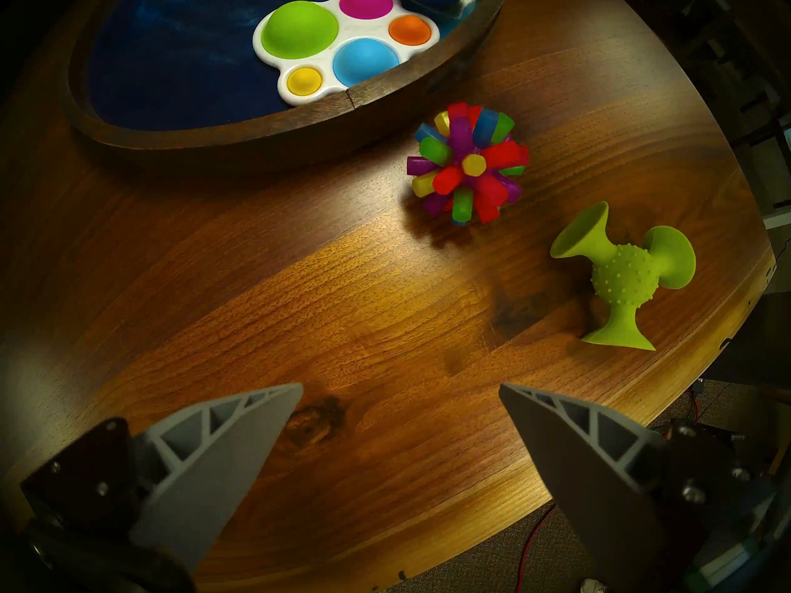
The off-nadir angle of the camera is 6°.
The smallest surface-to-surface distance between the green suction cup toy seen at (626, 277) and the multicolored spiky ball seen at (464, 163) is 0.048m.
